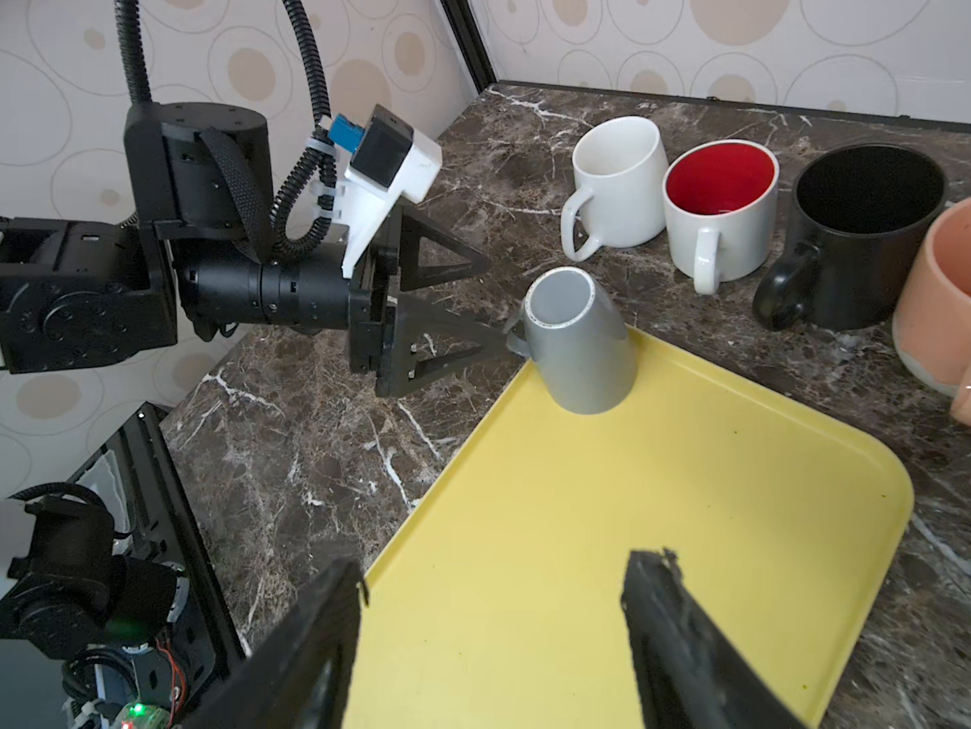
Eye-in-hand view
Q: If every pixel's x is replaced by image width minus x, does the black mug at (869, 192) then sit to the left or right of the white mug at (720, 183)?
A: left
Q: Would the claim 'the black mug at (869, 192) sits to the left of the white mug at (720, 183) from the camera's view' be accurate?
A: no
